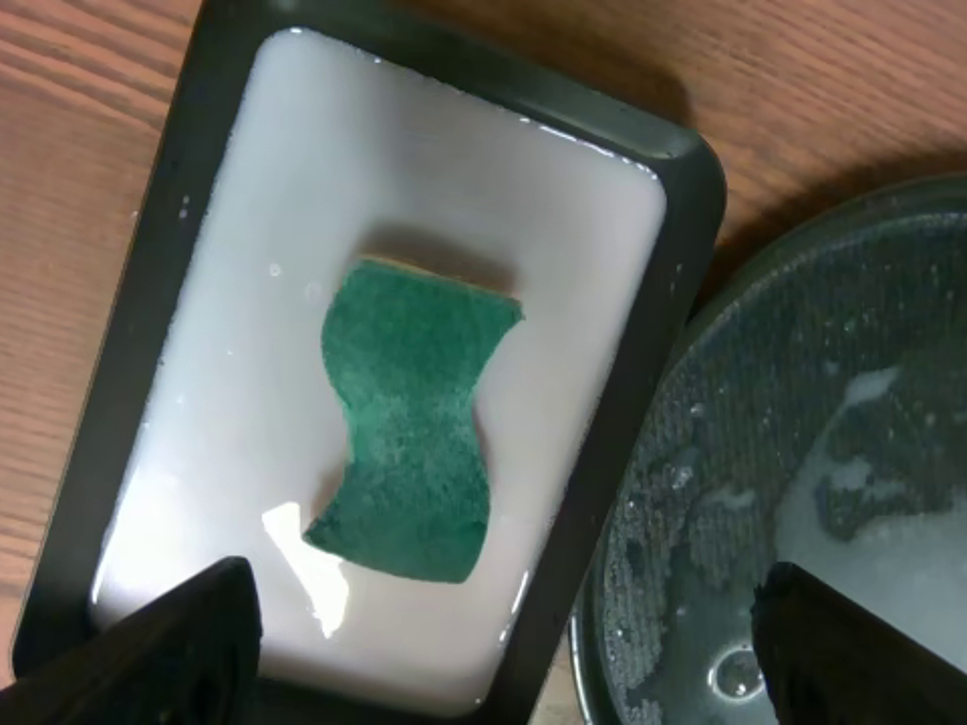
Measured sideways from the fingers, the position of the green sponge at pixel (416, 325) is 0.033 metres to the left.
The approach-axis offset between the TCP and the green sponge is 0.146 metres.
